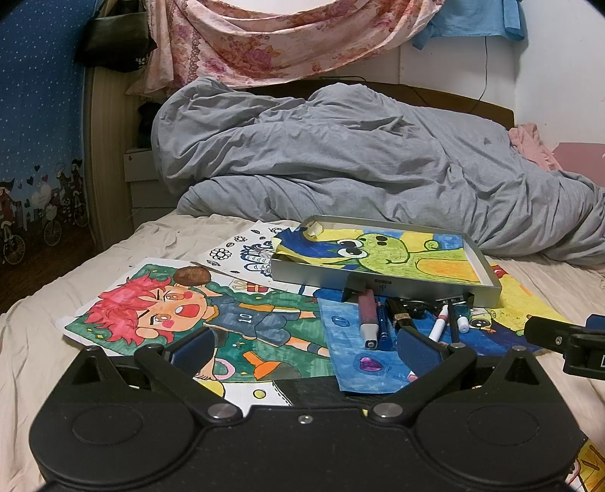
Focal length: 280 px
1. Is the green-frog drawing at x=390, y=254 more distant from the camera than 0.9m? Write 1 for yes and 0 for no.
0
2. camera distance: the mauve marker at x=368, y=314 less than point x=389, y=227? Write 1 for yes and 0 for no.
1
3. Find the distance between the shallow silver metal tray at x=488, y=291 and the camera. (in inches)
13.5in
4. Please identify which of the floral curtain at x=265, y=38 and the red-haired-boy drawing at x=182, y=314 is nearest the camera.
the red-haired-boy drawing
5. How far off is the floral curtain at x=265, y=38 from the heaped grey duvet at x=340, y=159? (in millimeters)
822mm
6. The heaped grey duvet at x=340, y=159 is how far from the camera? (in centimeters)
64.5cm
